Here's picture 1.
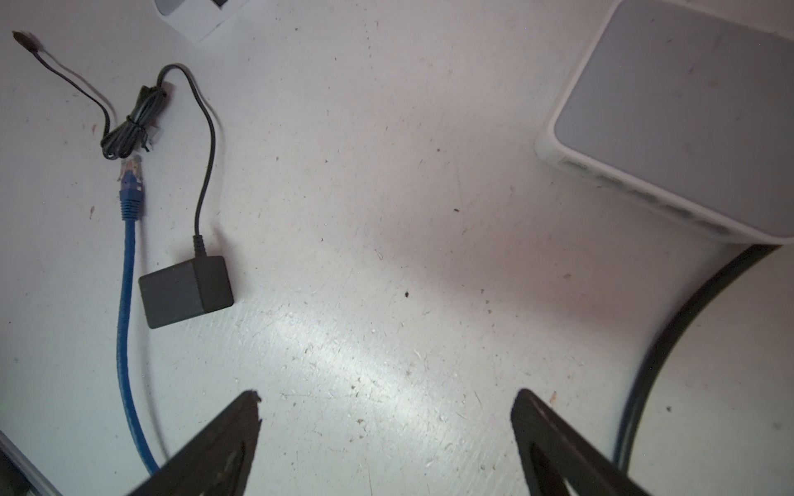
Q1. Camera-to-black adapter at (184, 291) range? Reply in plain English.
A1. I'd say 17.7 centimetres.

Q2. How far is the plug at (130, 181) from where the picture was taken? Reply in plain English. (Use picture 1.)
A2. Estimated at 20.9 centimetres.

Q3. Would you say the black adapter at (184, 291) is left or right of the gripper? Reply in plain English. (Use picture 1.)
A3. For the black adapter at (184, 291), it's left.

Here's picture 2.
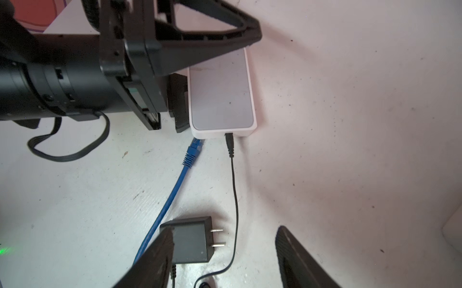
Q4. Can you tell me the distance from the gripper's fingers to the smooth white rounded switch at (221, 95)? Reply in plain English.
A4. My estimate: 12.3 centimetres.

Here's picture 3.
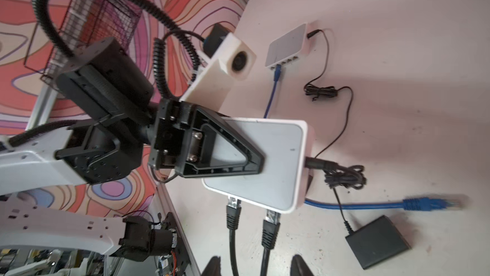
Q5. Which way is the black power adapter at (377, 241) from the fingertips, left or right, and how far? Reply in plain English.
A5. Roughly 13.3 centimetres right for the black power adapter at (377, 241).

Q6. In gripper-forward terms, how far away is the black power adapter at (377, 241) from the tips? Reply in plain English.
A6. Something like 7.5 centimetres.

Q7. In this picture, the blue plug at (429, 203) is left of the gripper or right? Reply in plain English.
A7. Right, that's it.

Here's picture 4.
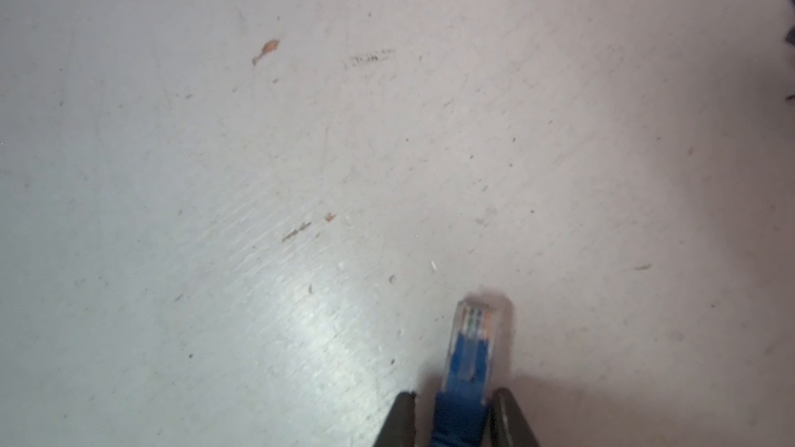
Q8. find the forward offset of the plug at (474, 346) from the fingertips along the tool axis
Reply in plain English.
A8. Something like 0.6 centimetres.

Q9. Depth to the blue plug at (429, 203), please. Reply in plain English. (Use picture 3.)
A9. Maybe 18.8 centimetres.

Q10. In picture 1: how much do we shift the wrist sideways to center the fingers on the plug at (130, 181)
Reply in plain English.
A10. Best guess: 18.6 centimetres left.

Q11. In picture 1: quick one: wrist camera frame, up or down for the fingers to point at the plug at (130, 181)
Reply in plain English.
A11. Move up in the image.

